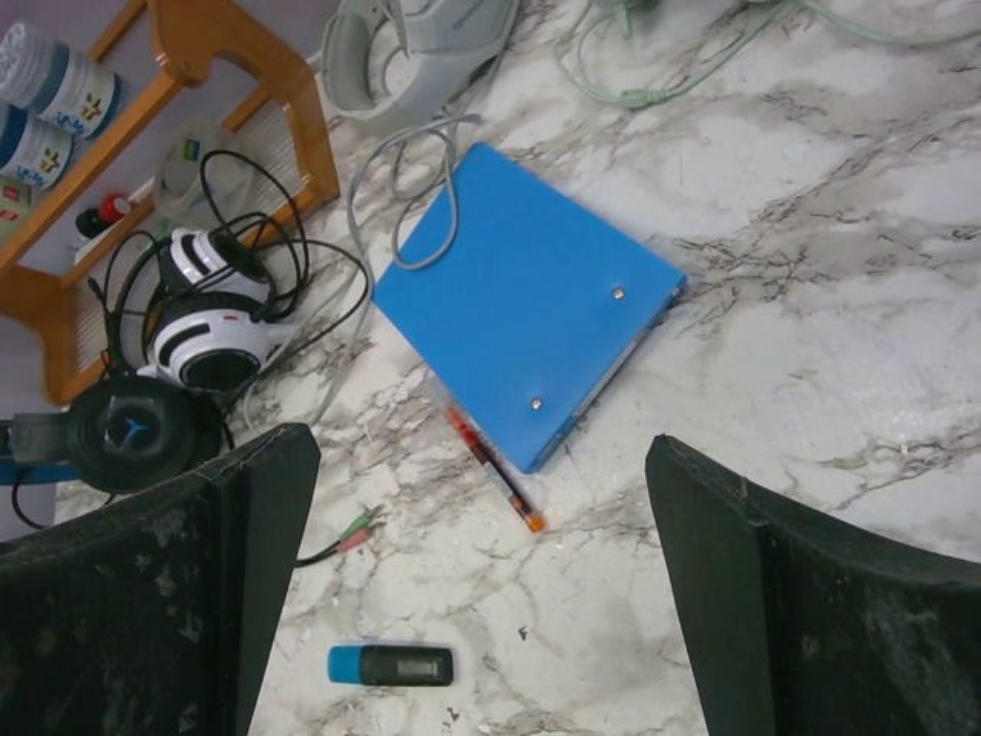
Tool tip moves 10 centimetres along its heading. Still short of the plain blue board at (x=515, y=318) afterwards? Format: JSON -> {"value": true}
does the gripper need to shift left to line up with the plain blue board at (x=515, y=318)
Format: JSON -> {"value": false}
